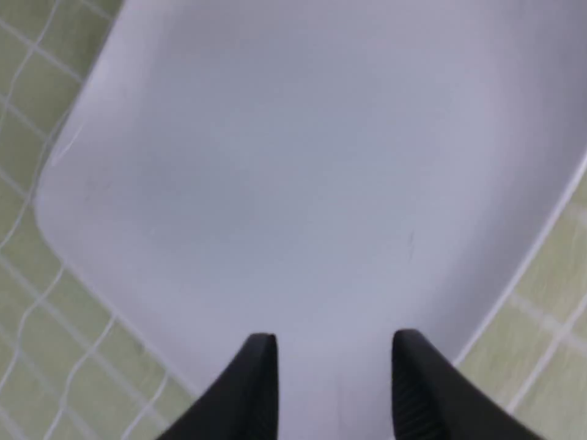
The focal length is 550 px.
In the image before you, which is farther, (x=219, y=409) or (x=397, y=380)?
(x=397, y=380)

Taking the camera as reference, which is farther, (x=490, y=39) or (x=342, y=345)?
(x=342, y=345)

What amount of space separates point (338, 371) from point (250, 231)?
0.08 meters

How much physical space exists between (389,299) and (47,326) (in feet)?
0.70

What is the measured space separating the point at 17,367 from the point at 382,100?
0.899 ft

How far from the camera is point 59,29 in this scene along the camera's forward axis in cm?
35.4

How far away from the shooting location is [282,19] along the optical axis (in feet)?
0.93

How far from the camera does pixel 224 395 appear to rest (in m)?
0.09

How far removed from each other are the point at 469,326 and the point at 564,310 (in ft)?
0.12

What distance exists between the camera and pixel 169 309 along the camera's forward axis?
0.30 metres

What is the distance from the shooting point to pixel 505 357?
0.23 meters

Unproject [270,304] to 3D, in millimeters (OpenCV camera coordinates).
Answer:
(-12, 43, 278)

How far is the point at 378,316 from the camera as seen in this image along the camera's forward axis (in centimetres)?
25.4

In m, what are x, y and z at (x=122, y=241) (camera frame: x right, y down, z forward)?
(-0.097, 0.012, 0.320)

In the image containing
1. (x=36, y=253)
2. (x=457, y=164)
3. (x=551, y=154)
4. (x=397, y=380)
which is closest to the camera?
(x=397, y=380)

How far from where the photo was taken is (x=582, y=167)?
0.742 ft

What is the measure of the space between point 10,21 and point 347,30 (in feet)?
0.79

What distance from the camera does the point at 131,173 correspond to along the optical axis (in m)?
0.32

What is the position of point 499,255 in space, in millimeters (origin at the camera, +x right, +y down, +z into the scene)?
(85, 15, 227)

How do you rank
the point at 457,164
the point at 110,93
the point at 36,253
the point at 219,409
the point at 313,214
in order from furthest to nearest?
1. the point at 36,253
2. the point at 110,93
3. the point at 313,214
4. the point at 457,164
5. the point at 219,409

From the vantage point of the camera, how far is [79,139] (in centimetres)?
32.2

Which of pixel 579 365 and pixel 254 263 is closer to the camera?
pixel 579 365

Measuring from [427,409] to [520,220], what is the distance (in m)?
0.16
